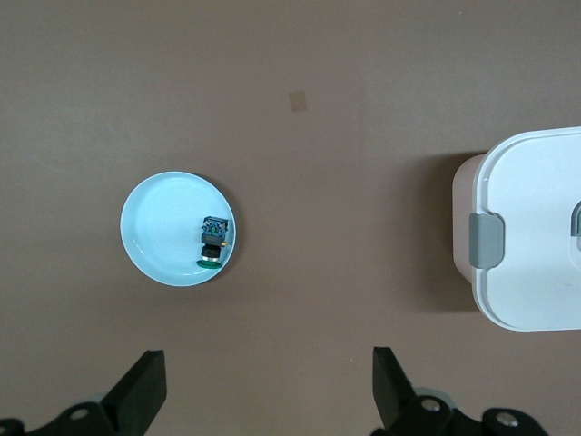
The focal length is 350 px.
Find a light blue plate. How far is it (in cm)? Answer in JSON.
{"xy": [166, 209], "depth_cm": 56.9}
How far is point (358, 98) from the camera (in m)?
0.53
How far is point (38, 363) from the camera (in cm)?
62.4
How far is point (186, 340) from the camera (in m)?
0.60
